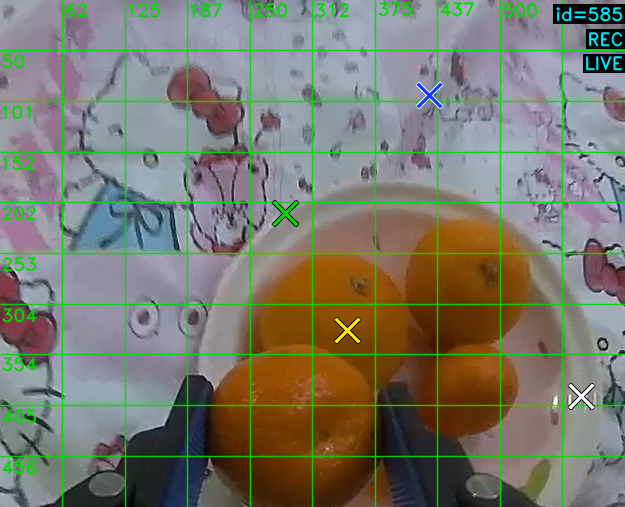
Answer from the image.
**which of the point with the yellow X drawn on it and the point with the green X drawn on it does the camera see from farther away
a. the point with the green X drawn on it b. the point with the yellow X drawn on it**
a

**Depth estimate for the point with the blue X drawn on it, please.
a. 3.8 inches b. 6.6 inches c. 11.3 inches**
c

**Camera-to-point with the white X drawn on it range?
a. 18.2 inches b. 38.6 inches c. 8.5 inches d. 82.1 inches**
c

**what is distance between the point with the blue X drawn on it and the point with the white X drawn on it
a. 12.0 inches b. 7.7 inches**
b

